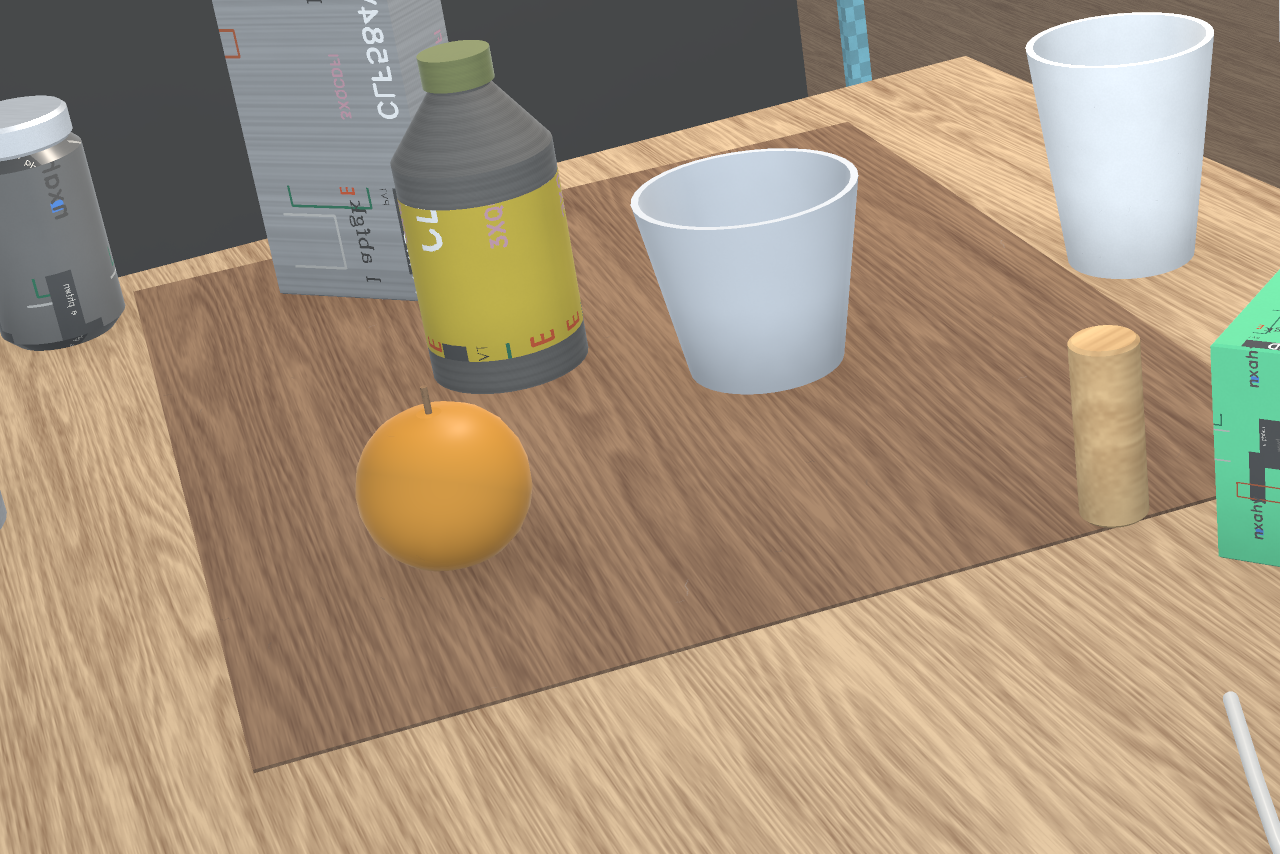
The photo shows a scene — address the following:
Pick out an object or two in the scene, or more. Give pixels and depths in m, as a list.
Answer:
- bottle [486,231]: 0.889 m
- cup [1125,136]: 0.898 m

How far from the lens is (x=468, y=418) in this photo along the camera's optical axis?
30.11 inches

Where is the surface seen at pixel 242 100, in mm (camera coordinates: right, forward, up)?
(-185, 1022, 152)

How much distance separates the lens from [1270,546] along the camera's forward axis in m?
0.701

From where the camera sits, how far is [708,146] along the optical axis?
1179 millimetres

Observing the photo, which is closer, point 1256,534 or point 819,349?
point 1256,534

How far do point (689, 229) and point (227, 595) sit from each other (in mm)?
222

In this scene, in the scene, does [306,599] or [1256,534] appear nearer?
[1256,534]

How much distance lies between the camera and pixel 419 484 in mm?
750

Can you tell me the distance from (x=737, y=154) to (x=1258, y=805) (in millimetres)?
409

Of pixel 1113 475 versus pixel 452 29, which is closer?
pixel 1113 475

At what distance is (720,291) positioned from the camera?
0.855m

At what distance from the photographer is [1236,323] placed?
0.692 metres

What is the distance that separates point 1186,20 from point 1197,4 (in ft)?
10.793

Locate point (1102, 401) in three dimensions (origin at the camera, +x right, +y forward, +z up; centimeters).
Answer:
(15.2, 72.0, 0.8)

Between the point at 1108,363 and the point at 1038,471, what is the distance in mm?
81

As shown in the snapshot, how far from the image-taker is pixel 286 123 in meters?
1.017

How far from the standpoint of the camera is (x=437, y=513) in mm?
750
